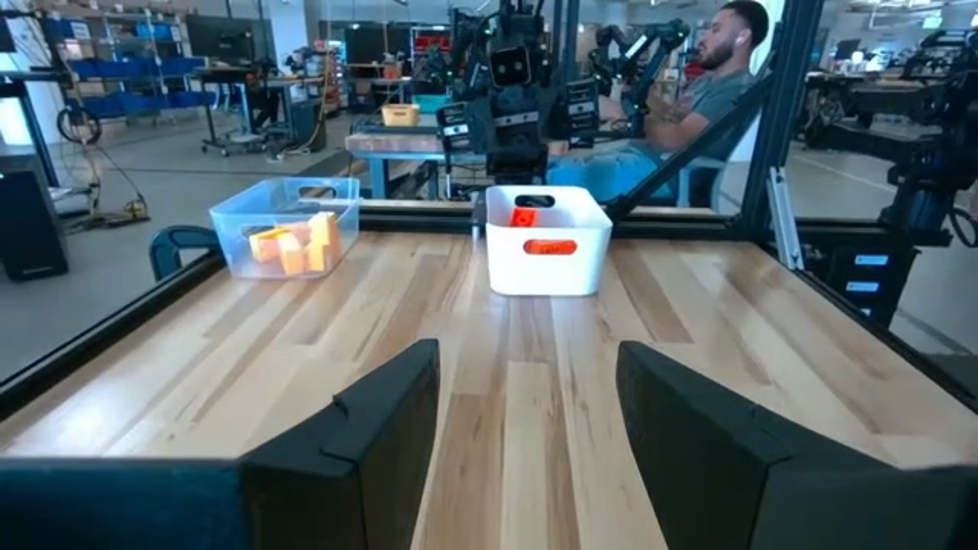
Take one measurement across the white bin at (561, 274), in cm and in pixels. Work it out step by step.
Physical span ~ 12.9 cm
Edges: (488, 241), (607, 241)
Span in the image = 607 - 488 = 119 px
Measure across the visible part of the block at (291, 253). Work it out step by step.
Physical span ~ 5.2 cm
Edges: (287, 232), (296, 274)
Span in the image = sqrt((296 - 287)**2 + (274 - 232)**2) = 43 px
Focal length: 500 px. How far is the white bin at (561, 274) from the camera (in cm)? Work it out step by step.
Depth = focal length * physical span / span in the image = 500 * 12.9 / 119 = 54.2 cm
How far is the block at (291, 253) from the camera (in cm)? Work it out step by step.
Depth = focal length * physical span / span in the image = 500 * 5.2 / 43 = 60.5 cm
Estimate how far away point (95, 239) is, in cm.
314.5
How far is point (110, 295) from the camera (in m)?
2.429
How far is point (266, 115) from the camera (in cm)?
451.3
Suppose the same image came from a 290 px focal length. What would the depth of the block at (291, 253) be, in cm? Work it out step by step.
Depth = focal length * physical span / span in the image = 290 * 5.2 / 43 = 35.1 cm
